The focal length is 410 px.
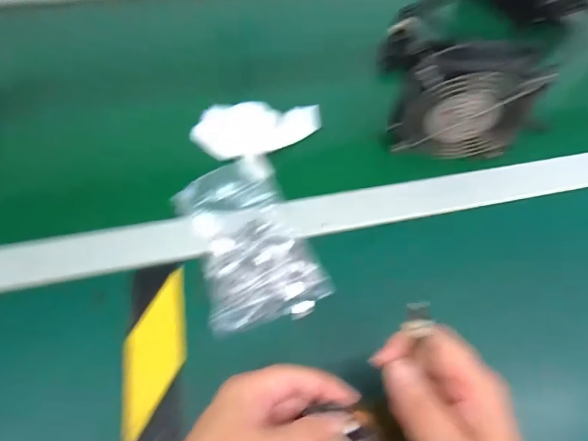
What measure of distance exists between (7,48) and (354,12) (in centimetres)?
68.5

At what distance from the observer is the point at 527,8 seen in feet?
1.884

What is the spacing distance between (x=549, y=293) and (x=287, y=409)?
17.61 inches

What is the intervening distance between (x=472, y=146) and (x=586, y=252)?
0.793ft

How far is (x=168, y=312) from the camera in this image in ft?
1.148

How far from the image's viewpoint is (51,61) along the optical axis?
64.6 cm

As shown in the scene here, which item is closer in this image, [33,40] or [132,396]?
[132,396]

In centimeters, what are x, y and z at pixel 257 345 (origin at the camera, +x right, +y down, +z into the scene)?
(-3.1, 10.7, 36.2)

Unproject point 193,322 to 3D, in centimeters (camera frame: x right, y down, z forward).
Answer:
(-8.2, 8.2, 34.4)

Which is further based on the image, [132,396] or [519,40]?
[519,40]

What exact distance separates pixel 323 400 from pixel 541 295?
1.407 feet

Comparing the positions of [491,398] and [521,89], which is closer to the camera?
[491,398]

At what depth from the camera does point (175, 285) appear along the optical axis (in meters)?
0.359

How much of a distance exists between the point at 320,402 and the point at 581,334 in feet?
1.398

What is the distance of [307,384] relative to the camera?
0.271 m

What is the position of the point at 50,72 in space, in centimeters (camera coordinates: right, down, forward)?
(-38.9, -23.8, 64.9)

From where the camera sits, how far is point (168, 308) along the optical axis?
0.351 meters

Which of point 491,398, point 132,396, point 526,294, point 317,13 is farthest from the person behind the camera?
point 317,13

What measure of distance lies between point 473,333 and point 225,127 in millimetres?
455

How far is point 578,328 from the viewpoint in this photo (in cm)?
52.3

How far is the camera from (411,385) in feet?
0.801

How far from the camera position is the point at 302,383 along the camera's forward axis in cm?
27.1

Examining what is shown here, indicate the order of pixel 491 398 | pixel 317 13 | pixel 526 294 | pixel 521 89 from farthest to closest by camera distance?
pixel 317 13, pixel 526 294, pixel 521 89, pixel 491 398
